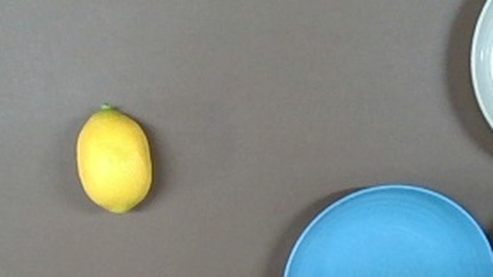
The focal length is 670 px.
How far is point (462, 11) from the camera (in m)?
0.59
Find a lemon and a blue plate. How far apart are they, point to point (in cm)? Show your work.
Lemon: pixel (114, 150), depth ≈ 54.7 cm
Blue plate: pixel (390, 276), depth ≈ 62.4 cm
Gap in the image plane ≈ 27.0 cm
Depth gap = 62.4 − 54.7 = 7.7 cm
Straight-line distance = √(gap in the image plane² + depth gap²) = √(27.0² + 7.7²) = 28.1 cm
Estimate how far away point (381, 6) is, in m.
0.59
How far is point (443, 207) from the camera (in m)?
0.60
